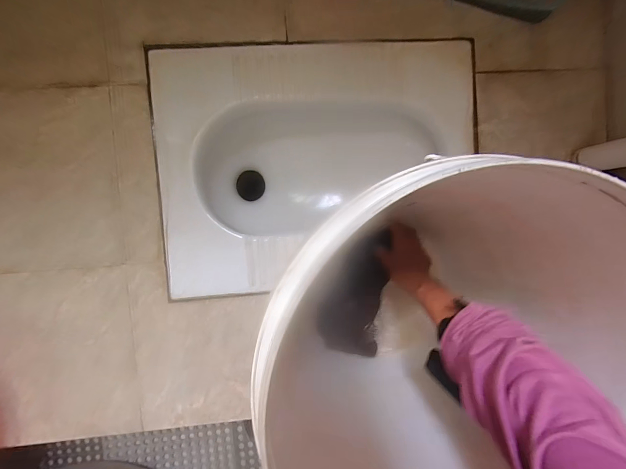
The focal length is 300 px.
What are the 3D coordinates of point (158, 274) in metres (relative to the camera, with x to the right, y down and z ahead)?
(-0.265, 0.069, 0.512)

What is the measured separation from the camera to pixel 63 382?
51.1 cm

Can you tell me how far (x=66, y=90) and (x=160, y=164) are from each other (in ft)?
0.581

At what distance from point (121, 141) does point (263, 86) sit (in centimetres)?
25.3

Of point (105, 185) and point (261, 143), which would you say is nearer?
point (105, 185)

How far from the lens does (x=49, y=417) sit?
1.683 ft

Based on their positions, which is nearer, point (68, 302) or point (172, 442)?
point (68, 302)

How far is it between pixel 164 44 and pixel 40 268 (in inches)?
16.56

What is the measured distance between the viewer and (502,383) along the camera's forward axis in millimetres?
228

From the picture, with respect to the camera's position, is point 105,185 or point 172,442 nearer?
point 105,185

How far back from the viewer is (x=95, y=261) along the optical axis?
502mm

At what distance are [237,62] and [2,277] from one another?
1.715 feet

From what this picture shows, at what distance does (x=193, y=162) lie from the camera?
0.509 metres

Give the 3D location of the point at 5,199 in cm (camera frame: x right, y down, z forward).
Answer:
(-49.1, -5.5, 47.7)

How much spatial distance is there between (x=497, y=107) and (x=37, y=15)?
800 mm

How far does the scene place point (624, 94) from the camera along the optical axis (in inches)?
21.26

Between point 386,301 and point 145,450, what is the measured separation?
2.018 feet

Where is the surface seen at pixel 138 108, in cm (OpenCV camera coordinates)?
(-28.7, -20.8, 49.3)

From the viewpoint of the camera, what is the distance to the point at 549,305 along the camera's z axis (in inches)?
12.57

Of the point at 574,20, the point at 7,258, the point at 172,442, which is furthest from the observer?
the point at 172,442

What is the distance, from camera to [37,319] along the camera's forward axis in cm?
49.5

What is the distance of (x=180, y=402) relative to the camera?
0.527 meters

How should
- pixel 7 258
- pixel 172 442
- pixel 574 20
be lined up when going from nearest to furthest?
pixel 7 258, pixel 574 20, pixel 172 442
